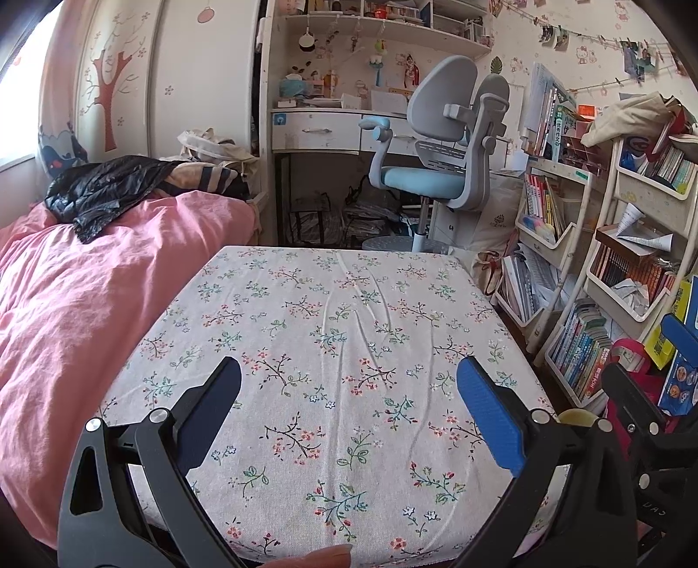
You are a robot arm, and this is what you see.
Input: How far off is the spot at column 287, row 511 from the spot at column 465, row 124?
Options: 654 millimetres | 918 millimetres
Output: 918 millimetres
Input: Tell which is farther away: the spot at column 287, row 511 or the spot at column 560, row 212.
Options: the spot at column 287, row 511 | the spot at column 560, row 212
Output: the spot at column 560, row 212
Input: Which of the spot at column 465, row 124 and the spot at column 416, row 384 is at the greater distance from the camera?
Options: the spot at column 465, row 124 | the spot at column 416, row 384
Output: the spot at column 465, row 124
Input: Estimate the camera's range to the spot at column 314, row 230.
Options: 1535 millimetres | 809 millimetres
Output: 1535 millimetres
Input: I'd like the distance from the camera to the spot at column 264, row 109.
Options: 943 millimetres | 1815 millimetres | 255 millimetres | 490 millimetres
Output: 943 millimetres
Input: How far off is the spot at column 264, row 109 from the spot at column 560, row 212?
Options: 1248 millimetres | 701 millimetres | 2223 millimetres
Output: 1248 millimetres
